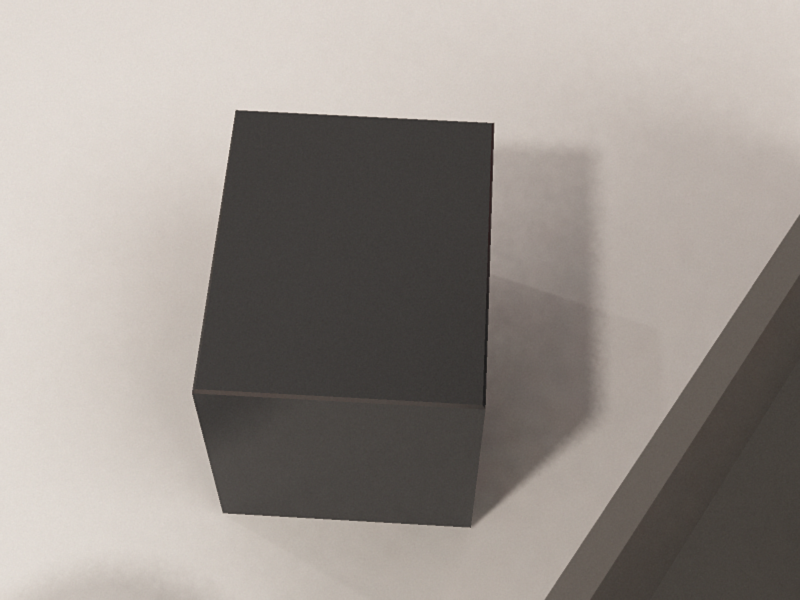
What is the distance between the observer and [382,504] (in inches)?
15.73

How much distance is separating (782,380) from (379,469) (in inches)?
4.85

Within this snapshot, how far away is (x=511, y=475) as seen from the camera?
16.53 inches

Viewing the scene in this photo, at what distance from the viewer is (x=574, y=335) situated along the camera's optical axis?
445 mm

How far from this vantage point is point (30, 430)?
0.43 m

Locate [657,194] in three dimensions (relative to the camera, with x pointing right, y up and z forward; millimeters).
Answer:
(86, 35, 474)

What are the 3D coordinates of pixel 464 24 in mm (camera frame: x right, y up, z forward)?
(23, 100, 513)

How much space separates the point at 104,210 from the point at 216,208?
3.7 centimetres

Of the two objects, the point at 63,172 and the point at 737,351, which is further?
the point at 63,172

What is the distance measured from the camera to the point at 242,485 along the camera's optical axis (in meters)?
0.39

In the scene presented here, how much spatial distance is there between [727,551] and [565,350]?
0.08 m

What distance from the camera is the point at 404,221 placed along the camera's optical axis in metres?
0.37

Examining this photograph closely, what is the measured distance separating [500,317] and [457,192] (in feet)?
0.26

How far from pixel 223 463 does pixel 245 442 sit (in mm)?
16

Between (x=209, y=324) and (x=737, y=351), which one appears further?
(x=209, y=324)

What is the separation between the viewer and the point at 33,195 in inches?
18.59

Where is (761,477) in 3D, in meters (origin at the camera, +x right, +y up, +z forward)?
(0.106, -0.052, 0.417)

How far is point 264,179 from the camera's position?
0.38 metres

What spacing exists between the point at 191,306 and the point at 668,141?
0.564 ft

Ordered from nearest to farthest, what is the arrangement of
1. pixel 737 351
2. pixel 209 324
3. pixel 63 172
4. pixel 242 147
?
pixel 737 351 < pixel 209 324 < pixel 242 147 < pixel 63 172

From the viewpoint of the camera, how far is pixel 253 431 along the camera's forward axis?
36.4 cm

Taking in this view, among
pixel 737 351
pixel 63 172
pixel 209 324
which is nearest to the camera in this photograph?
pixel 737 351
